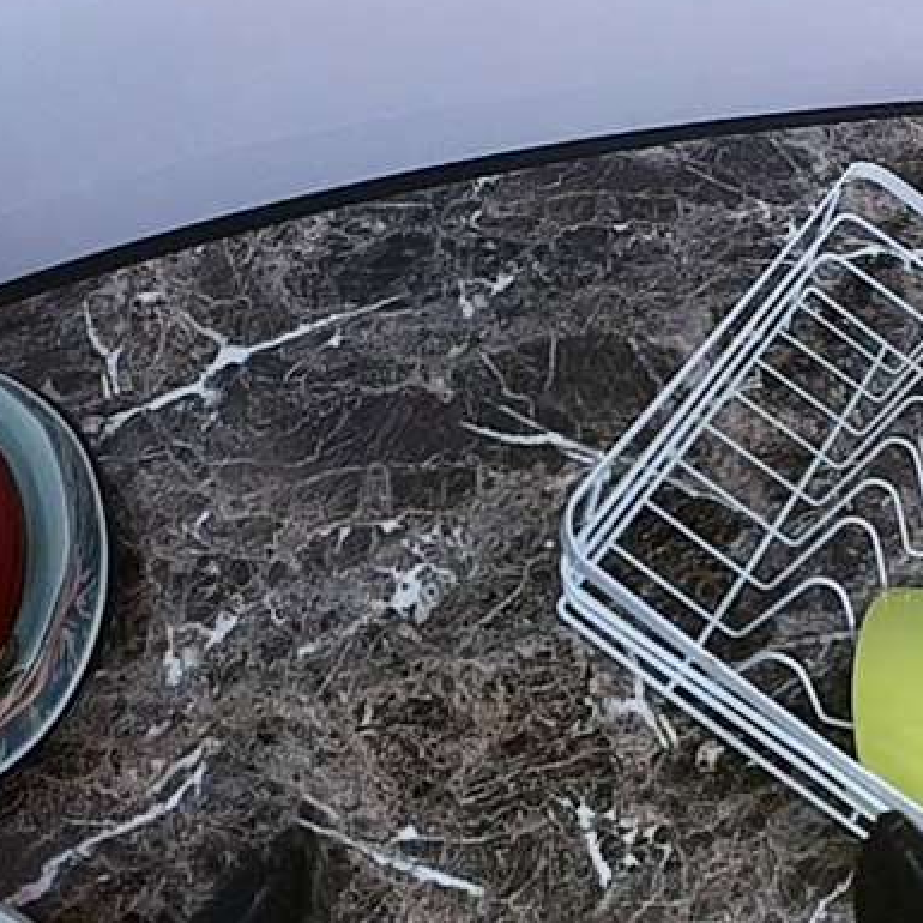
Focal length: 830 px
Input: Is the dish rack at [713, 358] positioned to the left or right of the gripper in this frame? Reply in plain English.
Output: The dish rack at [713, 358] lies to the gripper's right.
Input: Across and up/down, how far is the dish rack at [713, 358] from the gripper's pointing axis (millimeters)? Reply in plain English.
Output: Aligning the claw with the dish rack at [713, 358] in gripper coordinates takes 76 mm to the right and 68 mm down.
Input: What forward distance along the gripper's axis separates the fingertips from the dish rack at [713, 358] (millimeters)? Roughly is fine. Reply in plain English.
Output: The approach depth from the fingertips to the dish rack at [713, 358] is about 396 mm.
